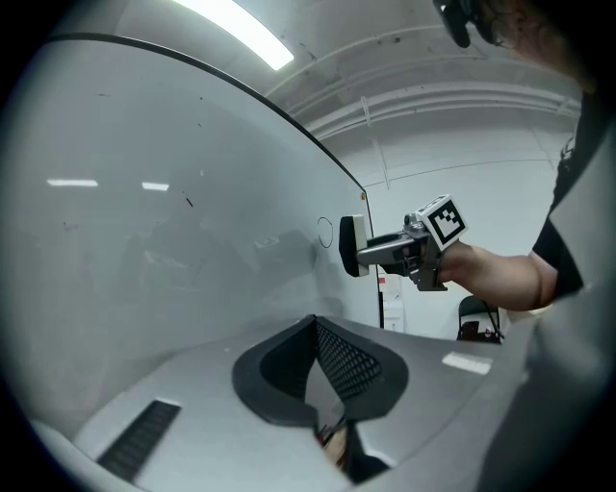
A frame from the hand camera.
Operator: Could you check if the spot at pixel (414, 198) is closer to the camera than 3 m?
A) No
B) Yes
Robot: B
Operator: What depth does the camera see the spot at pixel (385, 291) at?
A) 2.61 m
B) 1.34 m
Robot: B
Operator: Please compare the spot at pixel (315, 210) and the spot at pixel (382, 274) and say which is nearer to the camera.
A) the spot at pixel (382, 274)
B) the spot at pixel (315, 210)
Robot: B
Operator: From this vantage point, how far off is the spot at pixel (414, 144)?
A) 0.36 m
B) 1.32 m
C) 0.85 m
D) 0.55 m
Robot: B
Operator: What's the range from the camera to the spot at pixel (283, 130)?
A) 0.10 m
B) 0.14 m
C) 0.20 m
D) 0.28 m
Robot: D
